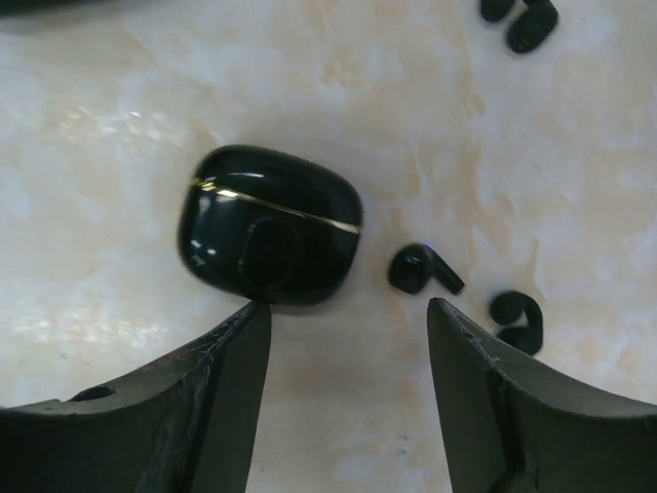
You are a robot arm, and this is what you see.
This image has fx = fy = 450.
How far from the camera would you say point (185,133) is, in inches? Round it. 6
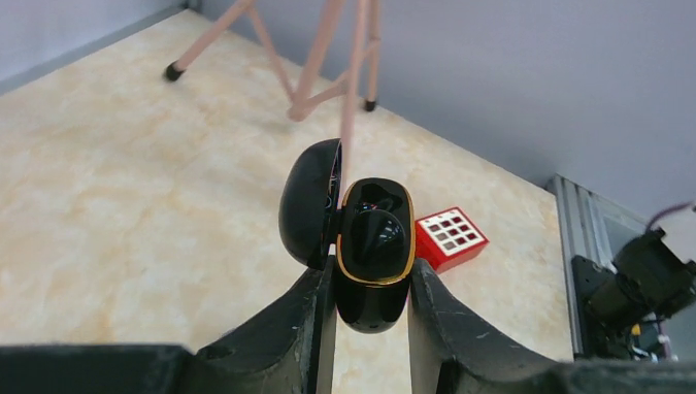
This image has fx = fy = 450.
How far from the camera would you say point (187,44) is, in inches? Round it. 27
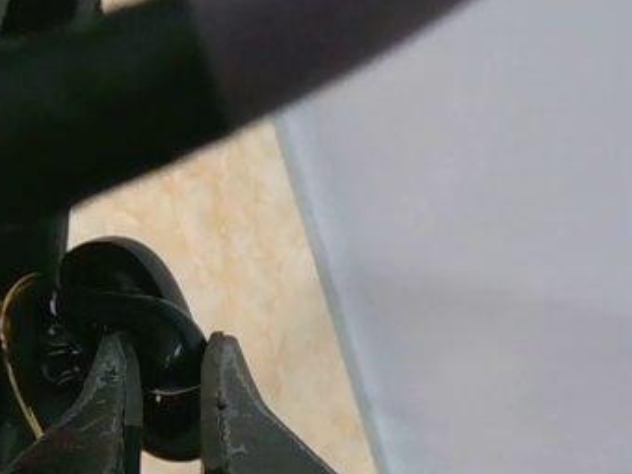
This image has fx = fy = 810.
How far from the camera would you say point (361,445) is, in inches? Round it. 28
